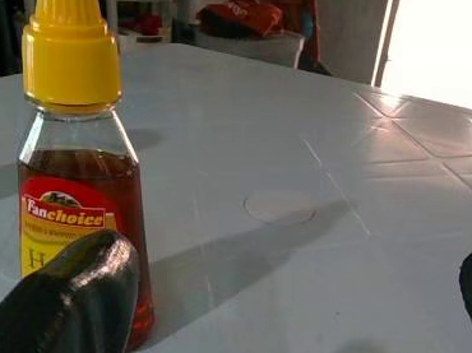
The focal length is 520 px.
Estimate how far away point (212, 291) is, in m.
0.273
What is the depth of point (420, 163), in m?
0.466
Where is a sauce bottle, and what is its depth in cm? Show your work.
Pixel: (78, 167)
Opposite edges: (21, 146), (125, 135)
Size in the image = √((125 - 21)² + (146 - 135)²) = 105 px
Real size ≈ 3.8 cm
Distance from the camera = focal length · real size / size in the image = 520 · 3.8 / 105 = 18.8 cm
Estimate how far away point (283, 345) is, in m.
0.241
